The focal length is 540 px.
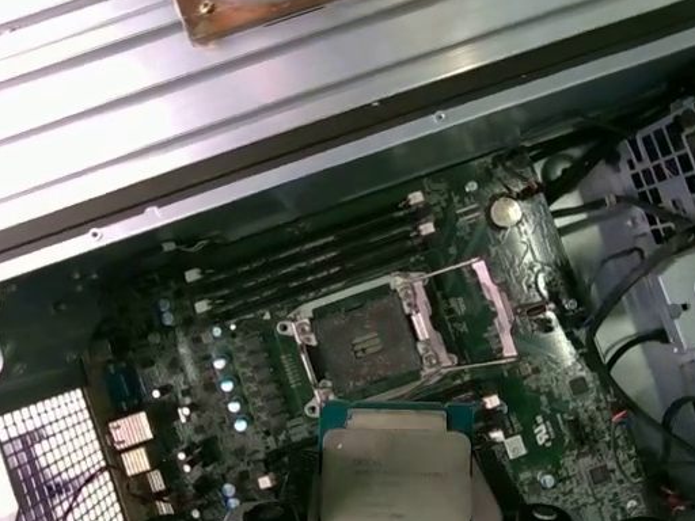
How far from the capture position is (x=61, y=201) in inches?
14.89

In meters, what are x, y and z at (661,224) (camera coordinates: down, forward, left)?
(-0.023, 0.340, -0.203)

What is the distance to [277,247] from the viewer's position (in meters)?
0.35

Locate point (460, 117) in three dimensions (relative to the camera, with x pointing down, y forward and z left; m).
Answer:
(-0.055, 0.204, -0.043)

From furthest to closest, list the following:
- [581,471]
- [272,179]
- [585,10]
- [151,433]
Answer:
[585,10] > [581,471] > [151,433] > [272,179]

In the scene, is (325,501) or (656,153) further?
(656,153)

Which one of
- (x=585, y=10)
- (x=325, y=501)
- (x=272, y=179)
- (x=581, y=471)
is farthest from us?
(x=585, y=10)

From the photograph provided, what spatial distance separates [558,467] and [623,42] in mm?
260

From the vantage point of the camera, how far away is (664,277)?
0.27m

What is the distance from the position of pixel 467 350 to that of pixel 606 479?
12.2cm

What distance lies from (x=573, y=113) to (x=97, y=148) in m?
0.32

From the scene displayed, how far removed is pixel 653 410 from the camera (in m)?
0.36

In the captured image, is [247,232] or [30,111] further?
[30,111]

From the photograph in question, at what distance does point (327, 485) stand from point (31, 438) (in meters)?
0.30

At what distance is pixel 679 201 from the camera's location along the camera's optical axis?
1.050ft

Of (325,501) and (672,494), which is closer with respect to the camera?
(325,501)

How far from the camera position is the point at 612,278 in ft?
1.19

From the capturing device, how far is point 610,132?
1.176 feet

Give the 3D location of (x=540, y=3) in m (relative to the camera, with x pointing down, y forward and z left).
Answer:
(-0.184, 0.378, -0.138)

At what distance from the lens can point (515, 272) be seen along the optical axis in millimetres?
349

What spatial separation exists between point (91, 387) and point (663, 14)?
13.54 inches

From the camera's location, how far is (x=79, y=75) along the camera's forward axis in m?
0.38

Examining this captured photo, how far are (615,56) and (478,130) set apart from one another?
3.35 inches
